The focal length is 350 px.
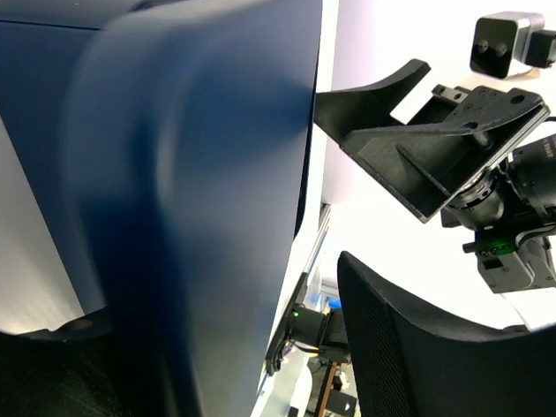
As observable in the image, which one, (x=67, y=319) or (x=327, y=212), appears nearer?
(x=67, y=319)

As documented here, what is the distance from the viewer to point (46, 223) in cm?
13.8

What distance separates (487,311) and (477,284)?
0.099 m

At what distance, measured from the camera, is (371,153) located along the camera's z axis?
213mm

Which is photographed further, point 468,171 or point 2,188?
point 468,171

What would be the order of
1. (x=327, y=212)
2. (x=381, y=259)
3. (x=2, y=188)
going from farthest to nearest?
1. (x=381, y=259)
2. (x=327, y=212)
3. (x=2, y=188)

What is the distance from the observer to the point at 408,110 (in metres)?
0.651

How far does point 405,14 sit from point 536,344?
643mm

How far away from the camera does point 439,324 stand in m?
0.067

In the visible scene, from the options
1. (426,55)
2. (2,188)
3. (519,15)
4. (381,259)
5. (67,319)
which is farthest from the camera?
(381,259)

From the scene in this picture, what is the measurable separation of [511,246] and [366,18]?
1.486ft

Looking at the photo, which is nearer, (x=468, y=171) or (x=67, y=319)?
(x=67, y=319)

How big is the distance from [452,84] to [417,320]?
0.640m

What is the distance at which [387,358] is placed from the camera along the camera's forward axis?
0.079 metres

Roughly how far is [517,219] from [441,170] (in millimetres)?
146

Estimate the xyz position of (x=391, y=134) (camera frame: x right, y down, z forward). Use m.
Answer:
(0.069, -0.045, 0.210)

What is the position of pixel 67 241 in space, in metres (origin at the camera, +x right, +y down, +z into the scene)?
(-0.086, 0.014, 0.140)

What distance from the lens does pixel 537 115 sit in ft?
0.681

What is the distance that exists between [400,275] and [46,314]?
0.891 metres

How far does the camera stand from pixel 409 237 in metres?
0.831

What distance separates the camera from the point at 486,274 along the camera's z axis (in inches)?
13.33

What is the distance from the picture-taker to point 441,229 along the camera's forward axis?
0.783 m

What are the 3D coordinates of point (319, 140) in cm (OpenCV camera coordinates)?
(7.3, -12.1, 61.6)
